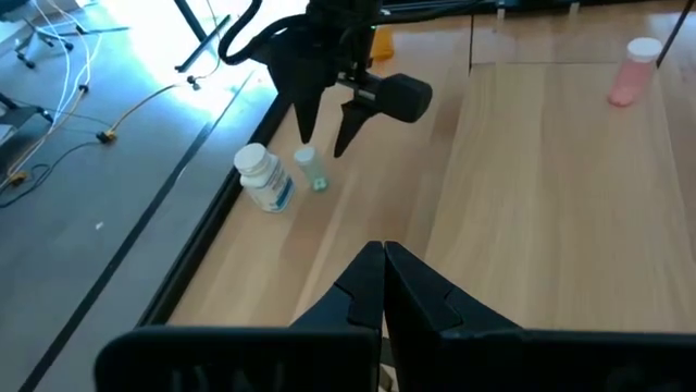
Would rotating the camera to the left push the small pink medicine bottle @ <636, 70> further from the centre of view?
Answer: Yes.
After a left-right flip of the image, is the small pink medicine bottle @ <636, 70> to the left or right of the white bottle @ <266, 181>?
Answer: Left.
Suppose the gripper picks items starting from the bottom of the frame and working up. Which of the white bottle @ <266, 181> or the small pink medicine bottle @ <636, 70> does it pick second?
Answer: The small pink medicine bottle.
